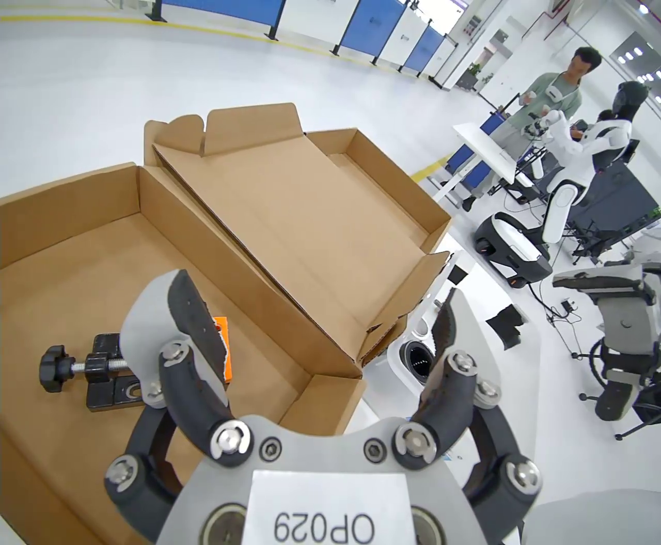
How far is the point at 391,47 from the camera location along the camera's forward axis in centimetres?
440.9

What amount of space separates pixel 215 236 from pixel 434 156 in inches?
161.84

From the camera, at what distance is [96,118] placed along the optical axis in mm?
1193

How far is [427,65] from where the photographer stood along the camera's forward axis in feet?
17.406

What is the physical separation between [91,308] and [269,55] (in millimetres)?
3642

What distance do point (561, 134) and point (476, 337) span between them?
107.76 inches

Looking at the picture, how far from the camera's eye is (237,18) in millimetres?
2733

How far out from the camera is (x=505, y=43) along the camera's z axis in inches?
189.31

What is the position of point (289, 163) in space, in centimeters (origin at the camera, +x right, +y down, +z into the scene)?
(-4.9, -17.8, 38.6)

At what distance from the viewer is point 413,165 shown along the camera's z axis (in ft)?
9.696

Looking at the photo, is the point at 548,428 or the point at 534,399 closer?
the point at 534,399

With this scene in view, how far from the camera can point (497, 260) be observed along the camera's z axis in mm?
2226

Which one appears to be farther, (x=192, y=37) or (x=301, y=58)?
(x=301, y=58)

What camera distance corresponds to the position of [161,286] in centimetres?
9.4

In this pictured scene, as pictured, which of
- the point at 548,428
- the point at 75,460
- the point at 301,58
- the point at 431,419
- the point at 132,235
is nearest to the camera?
the point at 431,419

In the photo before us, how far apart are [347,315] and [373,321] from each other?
0.116ft

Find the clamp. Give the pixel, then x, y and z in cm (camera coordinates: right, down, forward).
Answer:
(103, 380), at (-16.8, 8.0, 18.2)

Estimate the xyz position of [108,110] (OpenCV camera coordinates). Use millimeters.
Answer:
(-1163, -913, 1256)
